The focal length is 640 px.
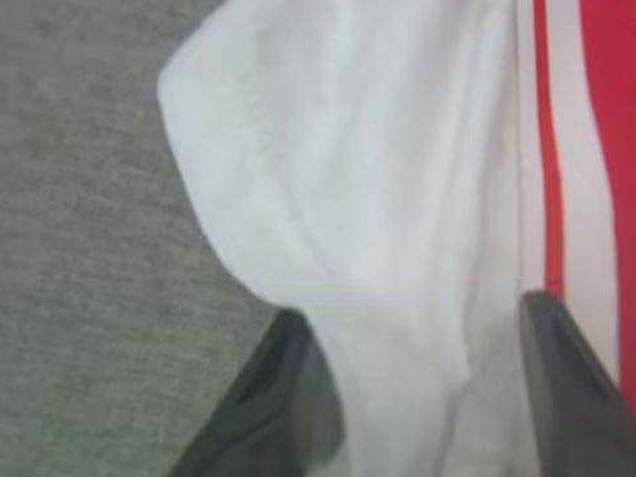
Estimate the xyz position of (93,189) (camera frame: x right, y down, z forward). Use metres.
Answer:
(-0.044, -0.010, 0.138)

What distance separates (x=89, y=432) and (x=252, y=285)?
0.04 metres

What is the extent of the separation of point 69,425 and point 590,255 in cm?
10.3

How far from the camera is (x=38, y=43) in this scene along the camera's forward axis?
0.15 meters

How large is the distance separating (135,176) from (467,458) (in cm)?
8.7

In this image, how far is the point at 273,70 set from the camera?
0.440ft

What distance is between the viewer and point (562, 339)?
0.291 feet

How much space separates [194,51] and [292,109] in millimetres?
25

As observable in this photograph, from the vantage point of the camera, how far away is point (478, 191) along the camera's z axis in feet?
0.40

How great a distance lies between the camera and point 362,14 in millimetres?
139

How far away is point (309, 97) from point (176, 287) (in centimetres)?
4.6

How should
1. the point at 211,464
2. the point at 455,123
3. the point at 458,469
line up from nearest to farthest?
the point at 211,464 → the point at 458,469 → the point at 455,123

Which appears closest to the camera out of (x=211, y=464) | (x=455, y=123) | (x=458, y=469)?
(x=211, y=464)

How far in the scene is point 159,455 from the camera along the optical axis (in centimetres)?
11.9

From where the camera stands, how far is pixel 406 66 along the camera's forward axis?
0.13 meters

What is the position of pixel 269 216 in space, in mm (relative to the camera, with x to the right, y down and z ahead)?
(-9, -4, 123)

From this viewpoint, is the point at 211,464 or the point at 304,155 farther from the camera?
the point at 304,155

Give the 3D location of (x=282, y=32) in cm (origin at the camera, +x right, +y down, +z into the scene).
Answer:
(-0.7, -4.3, 13.8)

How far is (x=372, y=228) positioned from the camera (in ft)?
0.39

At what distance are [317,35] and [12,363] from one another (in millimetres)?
87

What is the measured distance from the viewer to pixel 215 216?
0.419ft

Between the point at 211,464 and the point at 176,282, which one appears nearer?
the point at 211,464

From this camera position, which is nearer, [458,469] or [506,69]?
[458,469]
